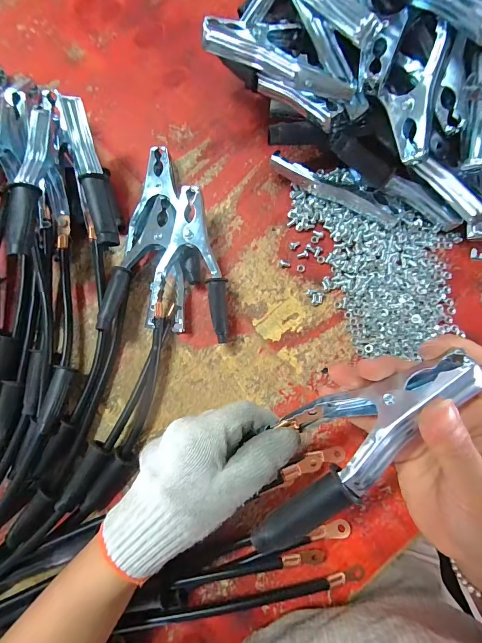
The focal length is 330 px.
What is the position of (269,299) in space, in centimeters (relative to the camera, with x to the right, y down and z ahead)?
(2.9, -2.2, 33.3)

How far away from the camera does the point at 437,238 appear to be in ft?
1.090

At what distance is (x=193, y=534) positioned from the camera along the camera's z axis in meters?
0.206

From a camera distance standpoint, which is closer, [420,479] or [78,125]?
[420,479]

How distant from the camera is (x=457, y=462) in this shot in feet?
0.529

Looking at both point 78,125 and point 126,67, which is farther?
point 126,67

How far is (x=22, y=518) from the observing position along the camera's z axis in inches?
11.52

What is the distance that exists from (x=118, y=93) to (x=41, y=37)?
130 millimetres

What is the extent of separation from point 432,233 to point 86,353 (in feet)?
1.223

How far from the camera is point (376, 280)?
1.052 feet

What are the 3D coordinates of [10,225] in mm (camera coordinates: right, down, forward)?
(-189, -79, 267)

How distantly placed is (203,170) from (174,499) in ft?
1.038

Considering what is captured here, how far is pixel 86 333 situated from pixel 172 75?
0.313 m

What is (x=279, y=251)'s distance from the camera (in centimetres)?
33.9

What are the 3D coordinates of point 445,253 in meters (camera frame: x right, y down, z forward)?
(0.209, -0.069, 0.333)

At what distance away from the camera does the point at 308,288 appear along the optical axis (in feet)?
1.092

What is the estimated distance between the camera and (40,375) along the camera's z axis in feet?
1.023

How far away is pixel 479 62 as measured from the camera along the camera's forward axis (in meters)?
0.261

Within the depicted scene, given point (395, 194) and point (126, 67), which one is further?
point (126, 67)

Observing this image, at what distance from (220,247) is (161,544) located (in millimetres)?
260

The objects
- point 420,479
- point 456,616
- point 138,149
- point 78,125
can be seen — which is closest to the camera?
point 420,479

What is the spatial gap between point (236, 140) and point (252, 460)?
326 mm

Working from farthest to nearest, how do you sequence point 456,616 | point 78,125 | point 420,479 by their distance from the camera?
point 78,125, point 456,616, point 420,479
